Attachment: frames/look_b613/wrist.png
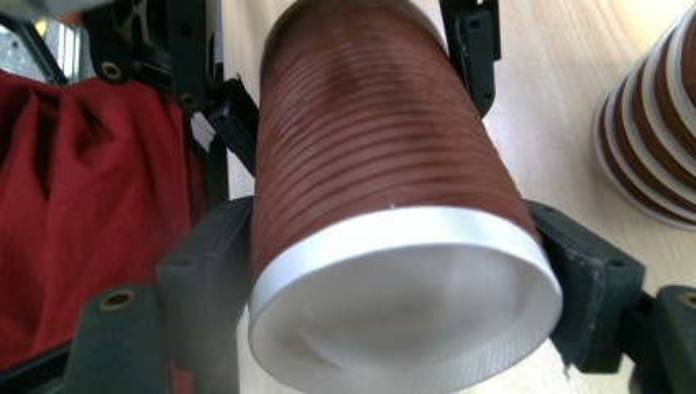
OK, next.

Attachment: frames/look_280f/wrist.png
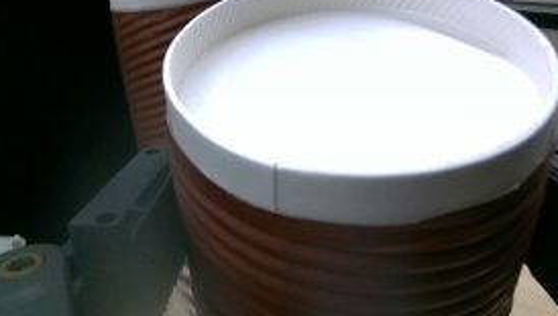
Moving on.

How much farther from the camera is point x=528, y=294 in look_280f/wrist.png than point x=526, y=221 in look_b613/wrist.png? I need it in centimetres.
37.9
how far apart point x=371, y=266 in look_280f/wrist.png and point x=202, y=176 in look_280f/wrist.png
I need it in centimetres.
2.7
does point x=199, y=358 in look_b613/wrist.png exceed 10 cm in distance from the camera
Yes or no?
no
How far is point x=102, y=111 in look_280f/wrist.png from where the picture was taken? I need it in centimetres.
144.3
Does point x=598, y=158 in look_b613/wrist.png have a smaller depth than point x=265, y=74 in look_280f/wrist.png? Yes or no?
no
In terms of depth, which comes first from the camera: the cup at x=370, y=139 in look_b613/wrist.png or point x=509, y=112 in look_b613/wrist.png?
cup at x=370, y=139 in look_b613/wrist.png
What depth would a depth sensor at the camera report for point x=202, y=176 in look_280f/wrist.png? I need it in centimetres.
6.6
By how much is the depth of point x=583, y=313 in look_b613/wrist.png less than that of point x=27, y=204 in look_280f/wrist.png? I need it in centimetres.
135.6
